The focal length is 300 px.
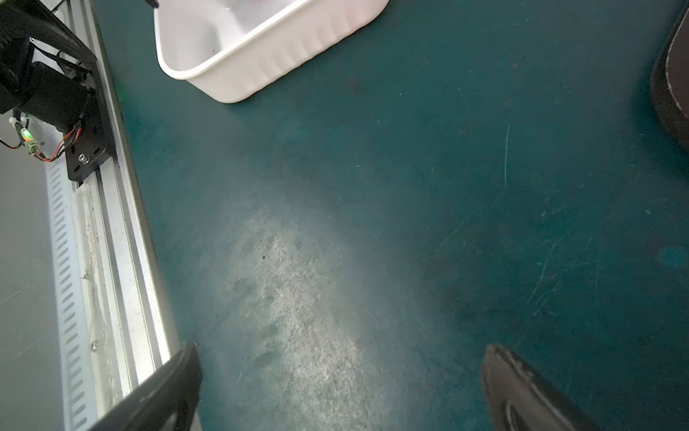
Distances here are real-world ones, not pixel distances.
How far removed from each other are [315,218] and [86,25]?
55.7cm

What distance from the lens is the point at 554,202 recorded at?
212 millimetres

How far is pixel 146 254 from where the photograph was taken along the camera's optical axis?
0.309 m

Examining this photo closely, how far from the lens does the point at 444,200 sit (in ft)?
0.769

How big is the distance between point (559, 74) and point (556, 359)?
0.635ft

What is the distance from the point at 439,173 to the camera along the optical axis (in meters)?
0.241

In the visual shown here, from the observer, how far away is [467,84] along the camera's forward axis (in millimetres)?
252

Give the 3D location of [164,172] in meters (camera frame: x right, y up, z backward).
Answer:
(-0.211, 0.048, -0.337)

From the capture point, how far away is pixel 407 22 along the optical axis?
28.6 cm

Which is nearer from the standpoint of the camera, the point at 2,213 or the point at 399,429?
the point at 399,429

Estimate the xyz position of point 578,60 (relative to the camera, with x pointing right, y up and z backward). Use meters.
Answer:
(0.182, 0.113, -0.230)

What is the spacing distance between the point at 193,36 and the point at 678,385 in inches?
19.11

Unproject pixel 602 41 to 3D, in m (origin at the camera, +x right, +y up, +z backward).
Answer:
(0.199, 0.126, -0.229)

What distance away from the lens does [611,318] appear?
0.618 ft

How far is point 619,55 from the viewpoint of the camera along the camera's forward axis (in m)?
0.222

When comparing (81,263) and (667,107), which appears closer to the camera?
(667,107)

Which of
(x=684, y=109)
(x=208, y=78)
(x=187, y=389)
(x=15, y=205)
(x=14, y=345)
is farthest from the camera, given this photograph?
(x=15, y=205)

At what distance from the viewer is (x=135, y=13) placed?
450mm

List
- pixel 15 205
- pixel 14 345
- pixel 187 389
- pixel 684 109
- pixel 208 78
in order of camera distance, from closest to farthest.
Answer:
pixel 187 389
pixel 684 109
pixel 208 78
pixel 14 345
pixel 15 205

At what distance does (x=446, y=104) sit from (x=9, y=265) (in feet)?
1.852

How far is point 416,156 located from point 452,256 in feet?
0.267

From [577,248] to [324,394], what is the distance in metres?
0.199

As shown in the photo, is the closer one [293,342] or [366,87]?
[293,342]
